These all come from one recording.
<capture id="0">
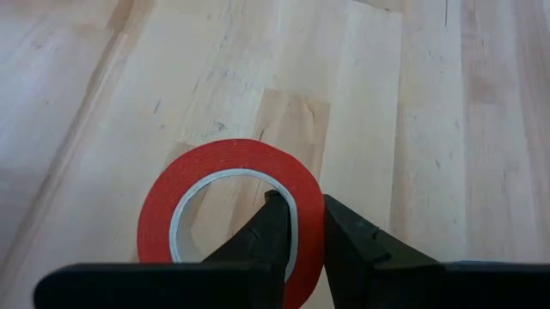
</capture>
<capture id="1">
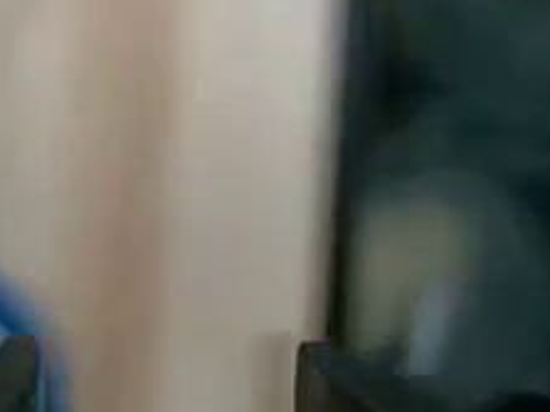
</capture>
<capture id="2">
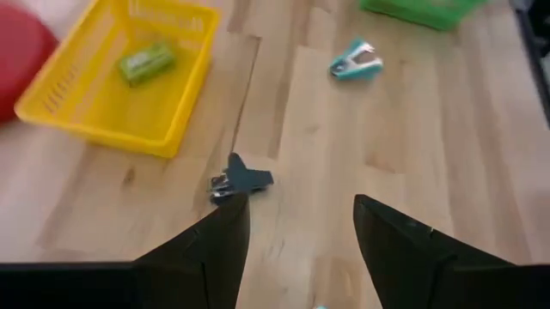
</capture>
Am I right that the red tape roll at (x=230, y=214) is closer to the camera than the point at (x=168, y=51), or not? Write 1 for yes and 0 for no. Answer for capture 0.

1

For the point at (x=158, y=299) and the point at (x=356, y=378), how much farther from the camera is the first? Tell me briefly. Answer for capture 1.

Just about 4.3 inches.

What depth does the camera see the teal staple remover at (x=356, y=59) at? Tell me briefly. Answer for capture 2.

Estimated at 12.8 inches.

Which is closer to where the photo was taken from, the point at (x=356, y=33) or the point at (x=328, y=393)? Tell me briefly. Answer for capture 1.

Closer: the point at (x=328, y=393)

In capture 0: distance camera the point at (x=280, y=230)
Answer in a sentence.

It's roughly 3.0 inches from the lens.

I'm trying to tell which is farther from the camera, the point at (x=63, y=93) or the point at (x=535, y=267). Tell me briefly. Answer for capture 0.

Probably the point at (x=63, y=93).

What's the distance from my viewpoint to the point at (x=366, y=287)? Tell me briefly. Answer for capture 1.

11.5 inches or so.

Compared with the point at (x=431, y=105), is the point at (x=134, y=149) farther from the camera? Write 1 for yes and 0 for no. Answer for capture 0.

0

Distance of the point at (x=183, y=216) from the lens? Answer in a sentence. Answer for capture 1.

That's 8.3 inches.

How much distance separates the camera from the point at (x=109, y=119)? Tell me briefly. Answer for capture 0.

Estimated at 6.4 inches.

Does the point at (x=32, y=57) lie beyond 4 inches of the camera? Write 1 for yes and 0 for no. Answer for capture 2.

1

